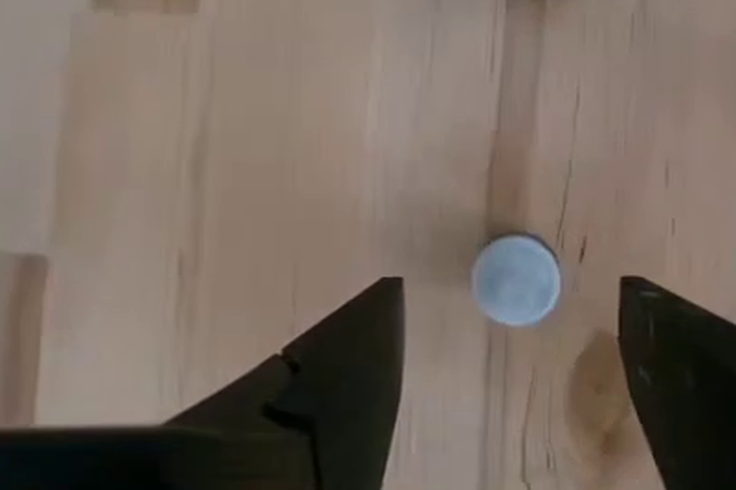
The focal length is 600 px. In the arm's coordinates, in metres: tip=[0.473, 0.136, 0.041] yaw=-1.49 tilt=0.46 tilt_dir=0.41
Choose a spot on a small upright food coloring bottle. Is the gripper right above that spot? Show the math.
Small upright food coloring bottle: pixel (518, 278)
Going straight down, the gripper lands at: (513, 298)
Gap right in the image ≈ 0.001 m
Gap up in the image ≈ 0.004 m
Image right, in the arm's axes = (cos(yaw), sin(yaw)) = (cos(-1.49), sin(-1.49)) = (0.081, -0.997)
Image up, in the arm's axes = (-sin(yaw), cos(yaw)) = (0.997, 0.081)
Move = gap right × image right + gap up × image up = 0.001 × (0.081, -0.997) + 0.004 × (0.997, 0.081) = (0.004, -0.001) m
New position = tip + move = (0.473, 0.136) + (0.004, -0.001) = (0.477, 0.135) m
Distance to move = √(0.004² + (-0.001)²) = 0.004 m
Lined up (within 0.02 m)? 0.004 < 0.02, so yes
